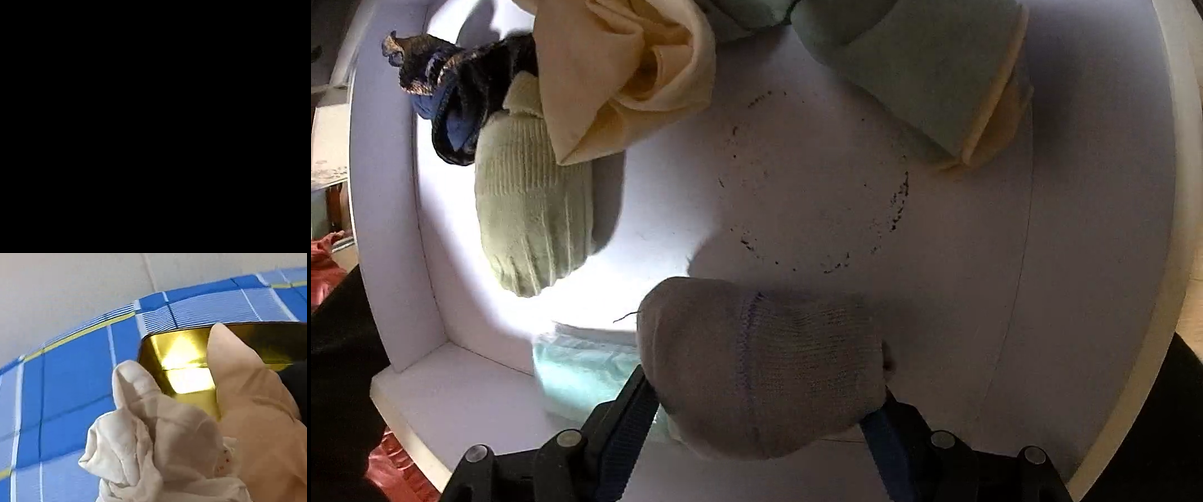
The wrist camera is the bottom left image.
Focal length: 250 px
What's the z-distance of the beige garment near (x=280, y=449) from the camera, in meters? No need to be exact.
Answer:
0.13
depth of the crumpled white garment near (x=173, y=495)
I need it in meters. No need to be exact.
Answer:
0.07
Pick the nearer of point (x=185, y=362) and point (x=272, y=494).
Answer:
point (x=272, y=494)
Point (x=176, y=368) and point (x=250, y=372): which of them is farther from the lens?
Answer:
point (x=176, y=368)
